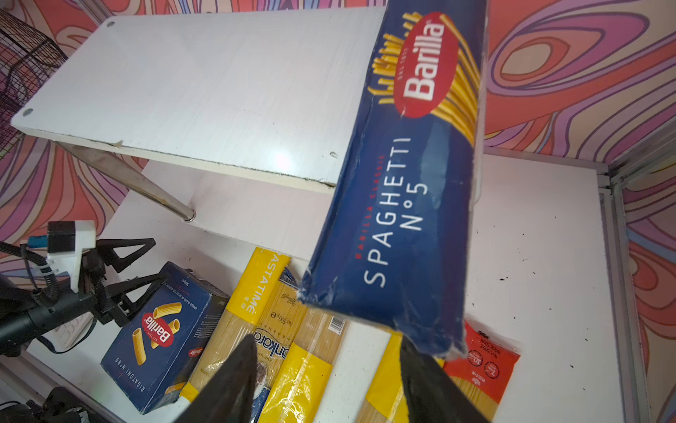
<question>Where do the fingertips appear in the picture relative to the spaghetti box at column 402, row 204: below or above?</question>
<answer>below</answer>
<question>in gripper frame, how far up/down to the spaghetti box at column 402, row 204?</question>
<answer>up by 43 millimeters</answer>
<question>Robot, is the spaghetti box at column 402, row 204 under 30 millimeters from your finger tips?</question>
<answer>no</answer>
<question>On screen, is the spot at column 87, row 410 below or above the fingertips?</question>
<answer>below</answer>
